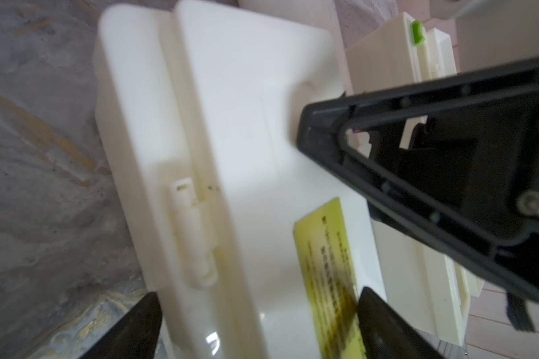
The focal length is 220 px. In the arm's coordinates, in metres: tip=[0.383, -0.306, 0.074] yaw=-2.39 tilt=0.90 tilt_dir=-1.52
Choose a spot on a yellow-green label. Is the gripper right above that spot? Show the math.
Yellow-green label: pixel (320, 230)
Going straight down, the gripper lands at: (258, 298)
Offset right in the picture: about 0.013 m
Offset up in the picture: about 0.027 m
Picture right, in the arm's axes = (cos(yaw), sin(yaw)) = (cos(-2.39), sin(-2.39)) = (-0.731, -0.683)
Picture up, in the arm's axes = (-sin(yaw), cos(yaw)) = (0.683, -0.731)
Move = offset right * picture right + offset up * picture up = 0.013 * (-0.731, -0.683) + 0.027 * (0.683, -0.731) = (0.009, -0.029) m
Target = tip + move = (0.383, -0.306) + (0.009, -0.029) = (0.392, -0.335) m
Distance to move = sqrt(0.009^2 + (-0.029)^2) = 0.030 m
Lined up (within 0.02 m)? 0.030 >= 0.02, so no
